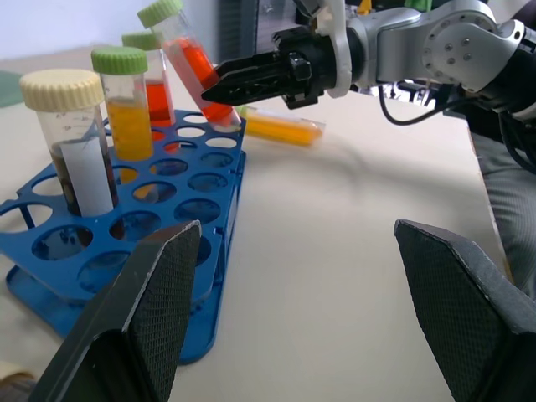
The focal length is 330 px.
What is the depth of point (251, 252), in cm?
24.8
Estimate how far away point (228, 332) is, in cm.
19.0
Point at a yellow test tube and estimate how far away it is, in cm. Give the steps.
Position in the image: (274, 126)
Endpoints: (276, 140), (281, 113)
Apparent size = √((281 - 276)² + (140 - 113)²) = 27 px
Actual size ≈ 3.5 cm
Depth = focal length × actual size / apparent size = 330 × 3.5 / 27 = 42.8 cm
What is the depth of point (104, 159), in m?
0.185
